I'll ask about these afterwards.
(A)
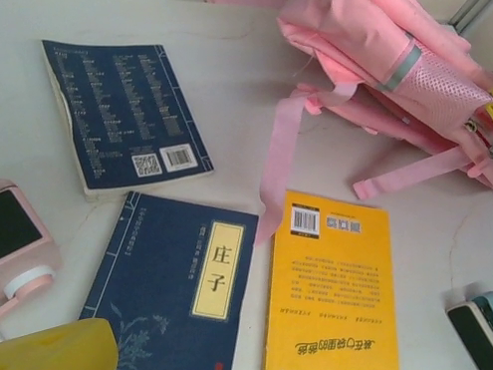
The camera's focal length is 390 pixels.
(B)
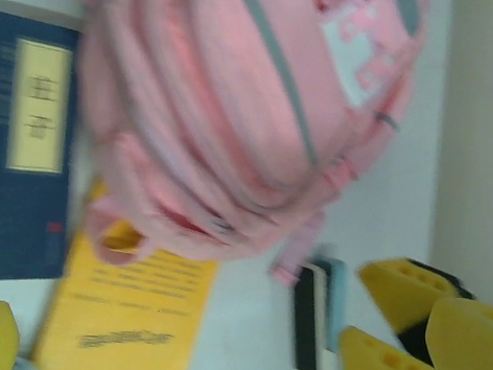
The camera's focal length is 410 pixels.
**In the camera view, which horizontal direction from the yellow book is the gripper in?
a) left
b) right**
b

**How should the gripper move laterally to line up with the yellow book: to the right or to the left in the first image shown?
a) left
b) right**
b

